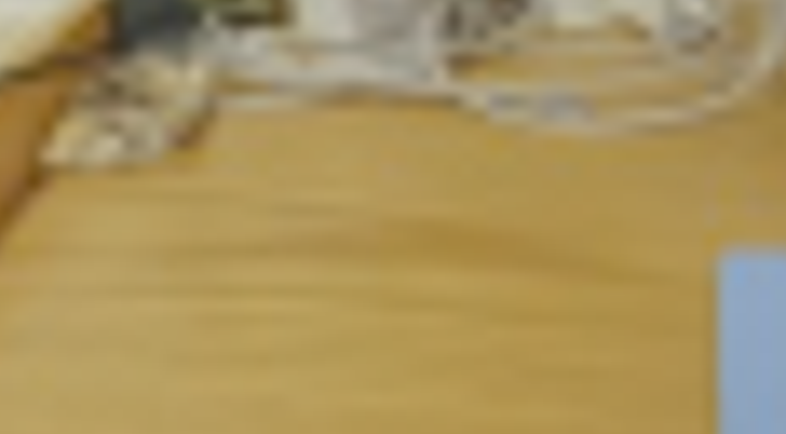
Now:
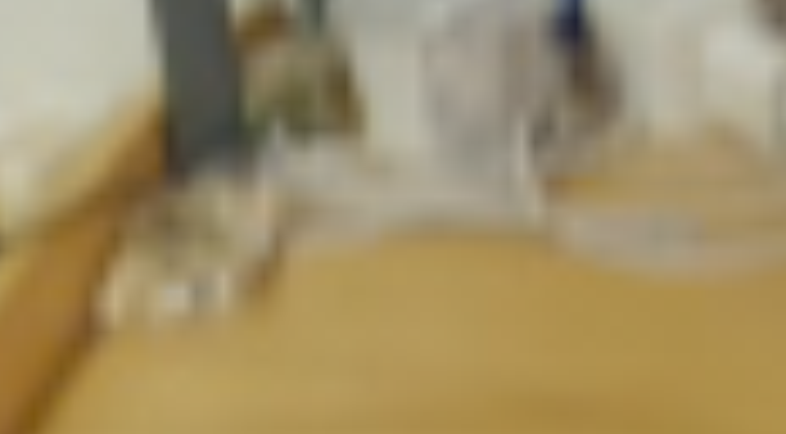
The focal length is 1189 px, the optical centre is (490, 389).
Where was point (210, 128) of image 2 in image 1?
[152, 11]
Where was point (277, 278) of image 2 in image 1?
[206, 132]
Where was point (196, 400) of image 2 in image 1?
[124, 232]
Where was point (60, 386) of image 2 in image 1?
[4, 225]
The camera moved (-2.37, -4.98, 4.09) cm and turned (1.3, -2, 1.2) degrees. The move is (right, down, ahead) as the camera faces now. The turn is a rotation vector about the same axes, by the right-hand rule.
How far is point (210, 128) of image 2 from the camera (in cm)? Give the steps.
Same point in image 1: (152, 11)
Lens distortion: too large to triangulate
Depth by eye ≈ 47.3 cm
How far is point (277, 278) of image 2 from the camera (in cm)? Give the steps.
Same point in image 1: (206, 132)
Lens distortion: too large to triangulate
Depth by eye ≈ 44.6 cm
